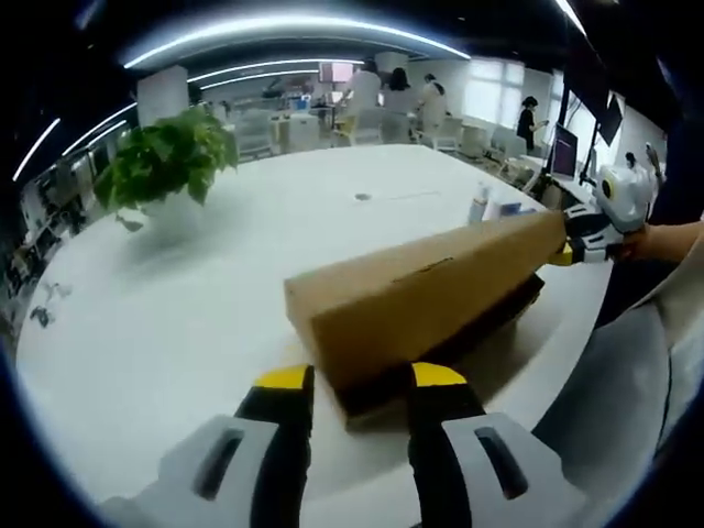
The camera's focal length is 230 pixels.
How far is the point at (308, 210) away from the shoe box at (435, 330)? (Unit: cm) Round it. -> 48 centimeters.
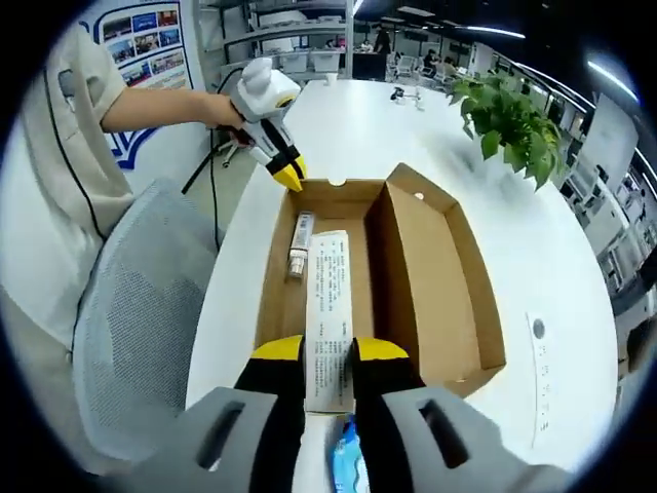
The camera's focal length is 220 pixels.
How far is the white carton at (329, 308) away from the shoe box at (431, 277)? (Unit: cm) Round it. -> 18 centimeters.
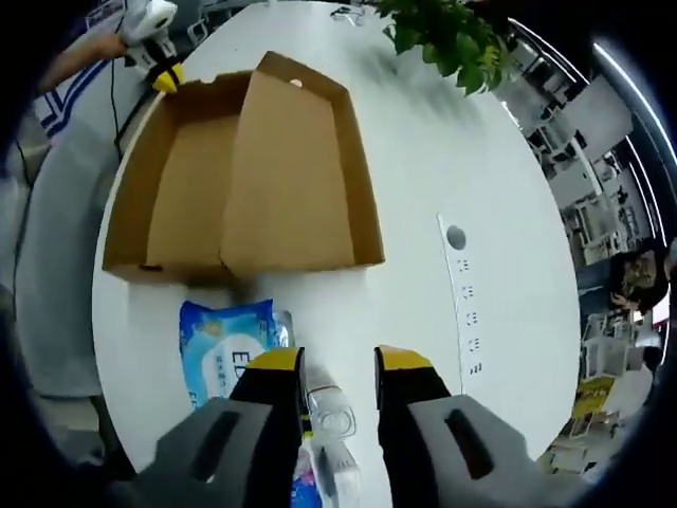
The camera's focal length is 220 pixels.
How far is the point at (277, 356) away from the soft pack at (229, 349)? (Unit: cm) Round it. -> 13 centimeters.
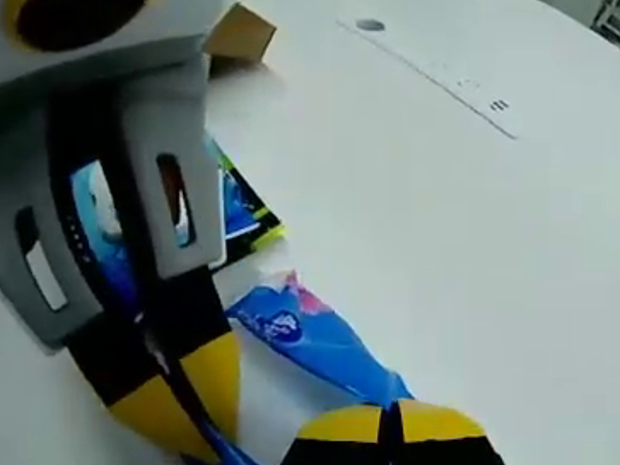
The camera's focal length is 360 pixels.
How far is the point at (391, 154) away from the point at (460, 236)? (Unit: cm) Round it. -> 9 centimeters.
